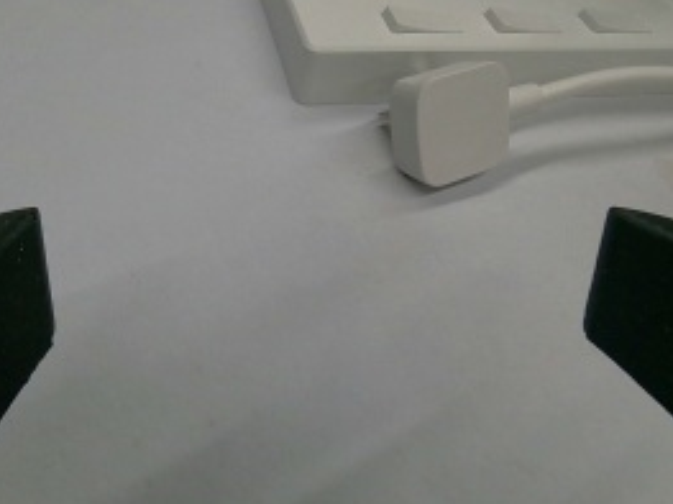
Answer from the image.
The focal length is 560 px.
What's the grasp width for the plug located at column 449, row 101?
Around 3.9 centimetres across.

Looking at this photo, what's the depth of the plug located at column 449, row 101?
It's roughly 17.2 centimetres from the lens.

